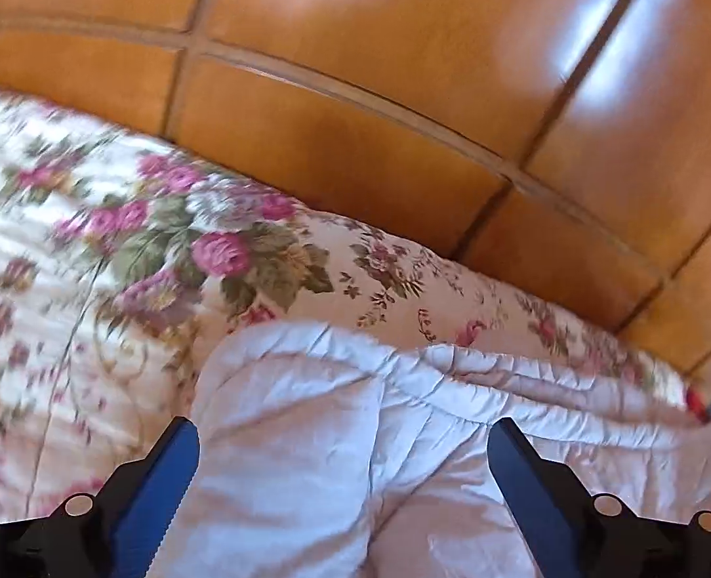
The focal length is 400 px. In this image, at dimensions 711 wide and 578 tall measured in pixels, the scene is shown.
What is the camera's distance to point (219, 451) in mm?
185

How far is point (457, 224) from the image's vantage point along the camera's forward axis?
518 millimetres

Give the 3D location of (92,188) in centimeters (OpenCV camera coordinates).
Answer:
(-25.1, -10.2, 32.5)

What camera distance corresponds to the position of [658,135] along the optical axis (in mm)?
413

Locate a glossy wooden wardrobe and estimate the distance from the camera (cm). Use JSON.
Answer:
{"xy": [345, 42], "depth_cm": 37.1}

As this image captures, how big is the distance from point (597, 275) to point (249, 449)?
0.60m

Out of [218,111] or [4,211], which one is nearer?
[4,211]

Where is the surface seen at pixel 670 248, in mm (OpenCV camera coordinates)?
(534, -78, 534)

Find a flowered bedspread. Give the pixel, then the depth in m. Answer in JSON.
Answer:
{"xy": [16, 285], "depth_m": 0.232}

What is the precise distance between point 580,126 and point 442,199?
0.681 feet

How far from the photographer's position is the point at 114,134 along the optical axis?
373mm

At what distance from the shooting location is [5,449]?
15.7 centimetres

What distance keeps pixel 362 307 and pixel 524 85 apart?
0.31 meters

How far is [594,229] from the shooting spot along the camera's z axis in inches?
20.45

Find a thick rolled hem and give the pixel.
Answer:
(476, 366)

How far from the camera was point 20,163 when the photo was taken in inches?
11.62

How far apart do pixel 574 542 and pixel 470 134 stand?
1.486 feet

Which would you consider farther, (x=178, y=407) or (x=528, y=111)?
(x=528, y=111)

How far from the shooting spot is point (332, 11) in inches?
13.67

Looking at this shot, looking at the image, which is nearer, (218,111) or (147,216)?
(147,216)

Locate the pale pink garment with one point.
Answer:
(345,500)
